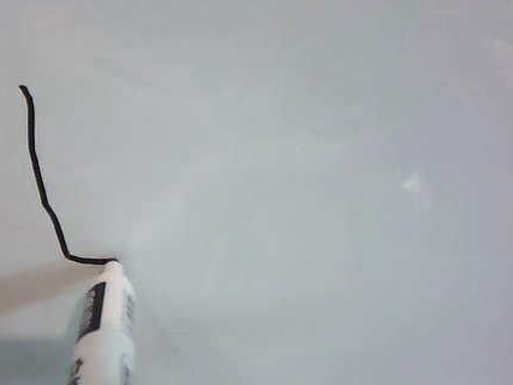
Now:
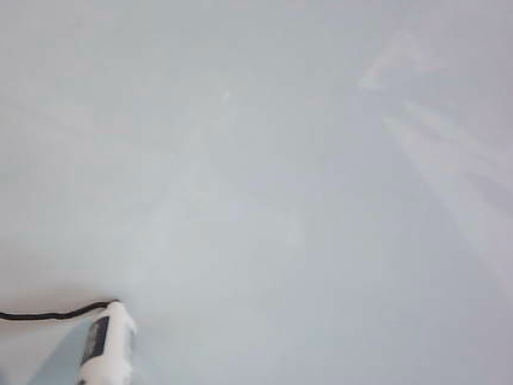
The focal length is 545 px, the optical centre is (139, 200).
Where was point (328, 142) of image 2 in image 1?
out of view
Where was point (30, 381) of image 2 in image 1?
[187, 339]
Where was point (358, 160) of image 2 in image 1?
out of view
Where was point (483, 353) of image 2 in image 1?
out of view
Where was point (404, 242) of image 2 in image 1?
out of view
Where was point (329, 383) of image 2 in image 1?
out of view
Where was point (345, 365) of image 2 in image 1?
out of view
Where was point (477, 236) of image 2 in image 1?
out of view
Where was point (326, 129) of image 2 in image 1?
out of view
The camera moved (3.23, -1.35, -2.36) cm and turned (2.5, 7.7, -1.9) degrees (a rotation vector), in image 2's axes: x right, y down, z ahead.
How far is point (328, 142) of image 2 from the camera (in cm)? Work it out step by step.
In image 1: out of view, so can't triangulate
Depth by eye ≈ 15.6 cm
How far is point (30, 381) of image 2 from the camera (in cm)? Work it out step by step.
In image 1: (187, 339)
Lens distortion: small
Corrected for the turn = (187, 339) rotated by (-2.5, -7.7, 1.9) degrees = (109, 365)
Disparity in x = 109 − 30 = 79 px
Pixels from centre = 109 − 139 = -30 px
Depth = (focal length × move right − pixels from centre × move ahead) ÷ disparity = (545 × 3.23 − (-30) × (-2.36)) ÷ 79 = (1760.35 − 70.8) ÷ 79 = 1689.55 ÷ 79 = 21.4 cm
